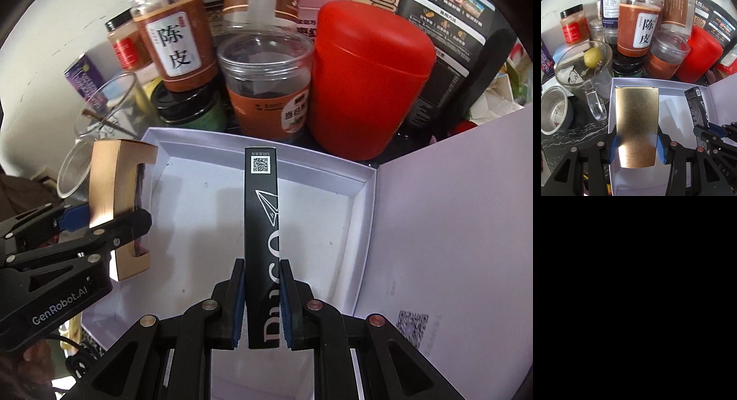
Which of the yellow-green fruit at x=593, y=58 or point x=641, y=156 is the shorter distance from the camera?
point x=641, y=156
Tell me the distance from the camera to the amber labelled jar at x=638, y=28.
9.8 cm
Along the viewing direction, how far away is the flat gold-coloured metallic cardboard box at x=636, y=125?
8.8 cm
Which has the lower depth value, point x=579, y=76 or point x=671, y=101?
point x=579, y=76
